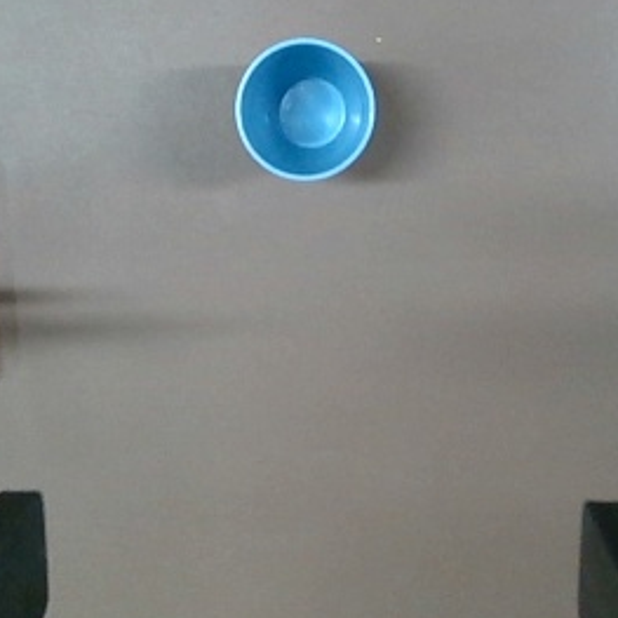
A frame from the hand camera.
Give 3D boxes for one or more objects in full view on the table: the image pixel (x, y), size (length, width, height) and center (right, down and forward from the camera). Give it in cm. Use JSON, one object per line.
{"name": "blue cup", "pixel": [304, 106], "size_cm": [8.4, 8.3, 5.2], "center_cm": [-0.2, -12.7, 57.8]}

